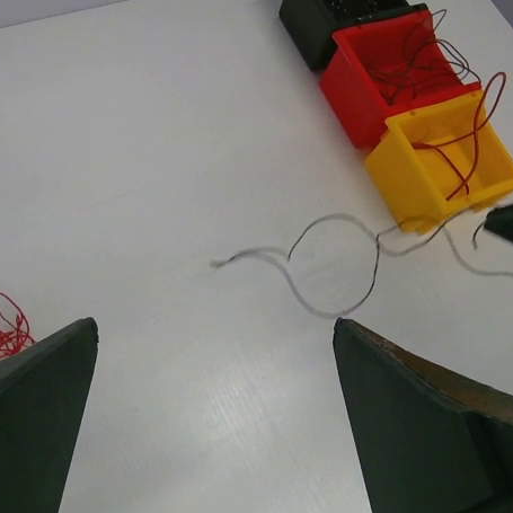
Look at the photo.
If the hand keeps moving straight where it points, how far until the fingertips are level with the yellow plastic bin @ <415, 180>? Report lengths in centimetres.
28.8
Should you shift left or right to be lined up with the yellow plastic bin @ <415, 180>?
right
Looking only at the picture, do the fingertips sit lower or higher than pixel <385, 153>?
lower
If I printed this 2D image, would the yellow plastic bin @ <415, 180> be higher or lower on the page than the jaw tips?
higher
